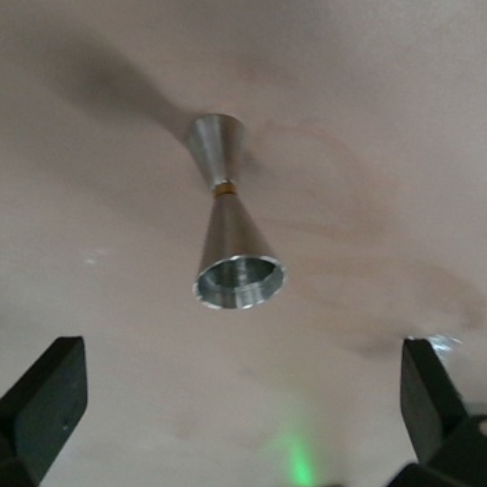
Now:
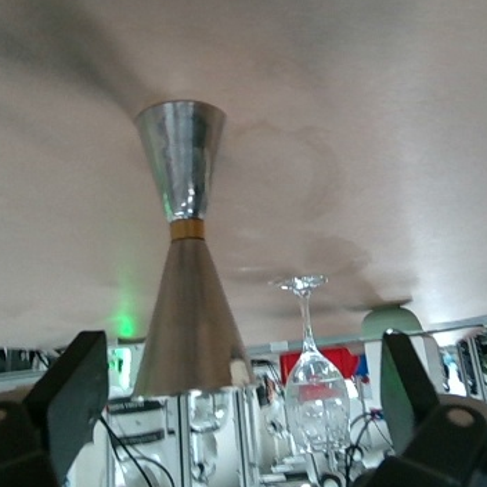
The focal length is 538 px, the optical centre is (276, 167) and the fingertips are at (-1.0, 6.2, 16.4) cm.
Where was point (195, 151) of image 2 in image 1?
[223, 143]
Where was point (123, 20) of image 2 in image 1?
[145, 56]
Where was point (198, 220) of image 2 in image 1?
[230, 184]
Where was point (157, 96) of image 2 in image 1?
[189, 116]
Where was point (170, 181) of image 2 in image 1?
[209, 165]
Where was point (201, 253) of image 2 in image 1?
[235, 203]
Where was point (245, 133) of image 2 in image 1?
[263, 137]
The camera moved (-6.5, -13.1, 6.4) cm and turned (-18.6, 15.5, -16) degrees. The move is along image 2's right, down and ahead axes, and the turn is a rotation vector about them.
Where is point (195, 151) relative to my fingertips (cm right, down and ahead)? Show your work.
Match in image 1: (223, 143)
Lens distortion: small
Corrected for the turn = (223, 143) rotated by (18.6, -15.5, 16) degrees = (95, -87)
Disparity in y = -87 - 151 = -238 px
Pixels from centre = -87 - 167 = -254 px
Depth = (focal length * move down - pixels from centre * move ahead) / disparity = (538 * (-13.1) - (-254) * 6.4) / (-238) = (-7047.8 - (-1625.6)) / (-238) = -5422.2 / (-238) = 22.8 cm
Right of the camera = (x - centre x) * depth / focal length = (195 - 276) * 22.8 / 538 = -3.4 cm
Down from the camera = (y - centre y) * depth / focal length = (151 - 167) * 22.8 / 538 = -0.7 cm
Offset = (right, down, depth) - fingertips = (-3.4, -0.7, 22.8) - (-1.0, 6.2, 16.4) = (-2.4, -6.9, 6.4) cm
If I closed now, would that point be between the fingertips? no
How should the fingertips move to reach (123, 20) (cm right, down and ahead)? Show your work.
Match in image 1: (145, 56)
Lens distortion: small
Corrected for the turn = (145, 56) rotated by (18.6, -15.5, 16) degrees = (17, -239)
Disparity in y = -239 - 20 = -259 px
Pixels from centre = -239 - 167 = -406 px
Depth = (focal length * move down - pixels from centre * move ahead) / disparity = (538 * (-13.1) - (-406) * 6.4) / (-259) = (-7047.8 - (-2598.4)) / (-259) = -4449.4 / (-259) = 17.2 cm
Right of the camera = (x - centre x) * depth / focal length = (123 - 276) * 17.2 / 538 = -4.9 cm
Down from the camera = (y - centre y) * depth / focal length = (20 - 167) * 17.2 / 538 = -4.7 cm
Offset = (right, down, depth) - fingertips = (-4.9, -4.7, 17.2) - (-1.0, 6.2, 16.4) = (-3.9, -10.9, 0.8) cm
If I closed now, would that point be between the fingertips? no
